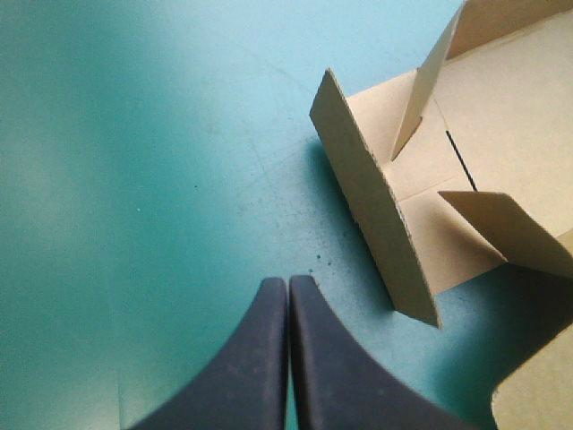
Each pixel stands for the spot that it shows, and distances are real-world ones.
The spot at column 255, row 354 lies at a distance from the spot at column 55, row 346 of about 13.5in.
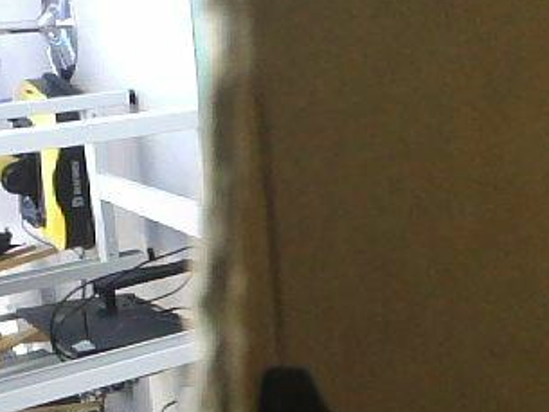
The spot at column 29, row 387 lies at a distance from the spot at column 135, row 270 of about 22.6in.
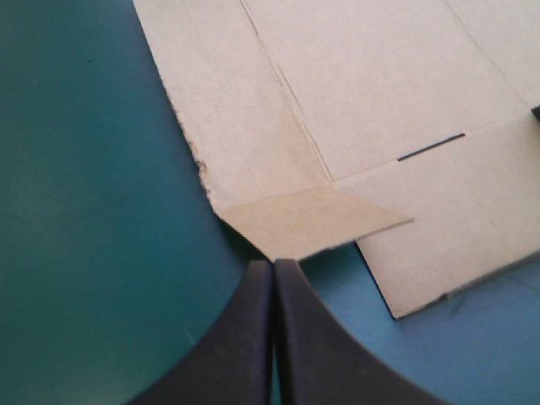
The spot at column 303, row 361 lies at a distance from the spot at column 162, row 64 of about 14.5in.
